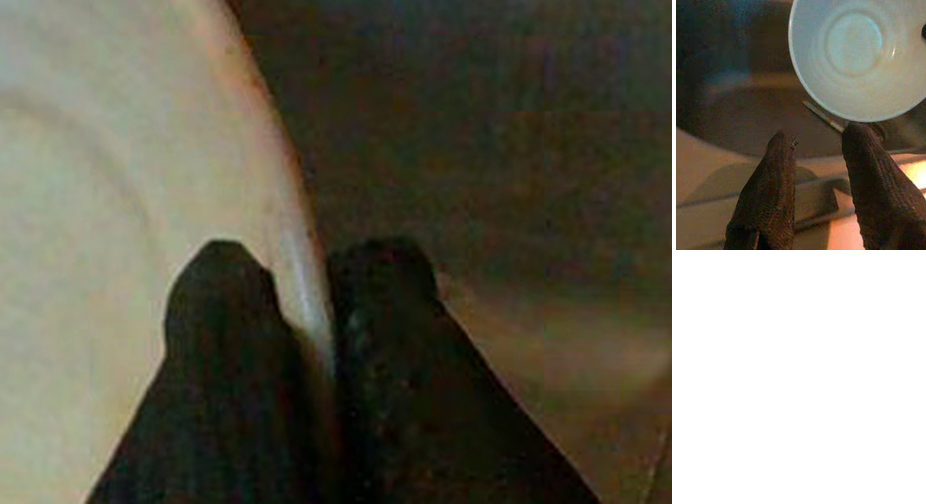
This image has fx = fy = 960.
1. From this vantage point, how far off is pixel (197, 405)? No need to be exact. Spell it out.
Sixty-nine millimetres
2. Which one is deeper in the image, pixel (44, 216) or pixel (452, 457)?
Pixel (44, 216)
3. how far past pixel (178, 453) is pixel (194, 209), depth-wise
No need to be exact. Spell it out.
Forty-one millimetres
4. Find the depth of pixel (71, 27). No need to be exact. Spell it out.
One hundred thirteen millimetres
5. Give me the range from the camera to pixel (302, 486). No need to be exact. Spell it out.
Sixty-five millimetres
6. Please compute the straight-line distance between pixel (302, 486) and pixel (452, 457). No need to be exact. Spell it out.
Eleven millimetres
